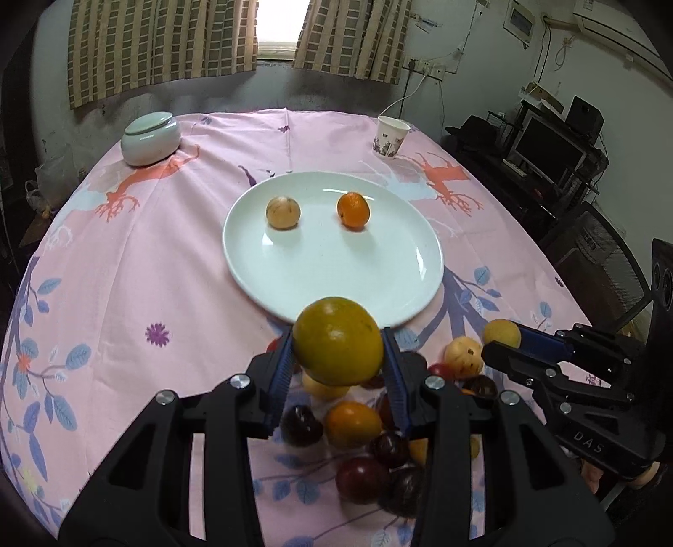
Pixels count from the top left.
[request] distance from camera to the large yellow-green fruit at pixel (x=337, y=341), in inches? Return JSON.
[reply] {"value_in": 4}
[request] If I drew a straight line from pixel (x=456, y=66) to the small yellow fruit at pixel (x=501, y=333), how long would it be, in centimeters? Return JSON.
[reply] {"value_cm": 149}
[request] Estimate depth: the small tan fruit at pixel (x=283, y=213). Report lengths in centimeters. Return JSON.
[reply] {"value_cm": 29}
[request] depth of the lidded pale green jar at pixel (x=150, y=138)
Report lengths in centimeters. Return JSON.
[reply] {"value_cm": 35}
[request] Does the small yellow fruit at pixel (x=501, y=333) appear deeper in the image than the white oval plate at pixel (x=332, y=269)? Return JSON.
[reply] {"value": false}
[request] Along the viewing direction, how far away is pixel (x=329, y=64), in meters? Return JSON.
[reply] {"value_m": 0.80}
